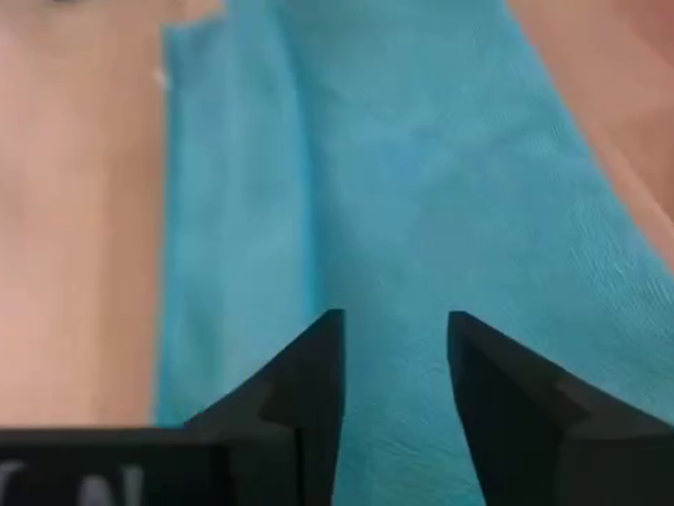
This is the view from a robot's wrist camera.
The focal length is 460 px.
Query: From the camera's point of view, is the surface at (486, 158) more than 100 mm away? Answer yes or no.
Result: yes
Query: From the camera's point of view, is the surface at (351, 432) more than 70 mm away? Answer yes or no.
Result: yes
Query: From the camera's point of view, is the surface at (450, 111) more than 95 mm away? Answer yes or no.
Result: yes
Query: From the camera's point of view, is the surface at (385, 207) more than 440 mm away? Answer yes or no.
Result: no
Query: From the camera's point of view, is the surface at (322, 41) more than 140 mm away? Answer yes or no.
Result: yes
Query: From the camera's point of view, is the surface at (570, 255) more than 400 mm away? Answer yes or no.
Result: no
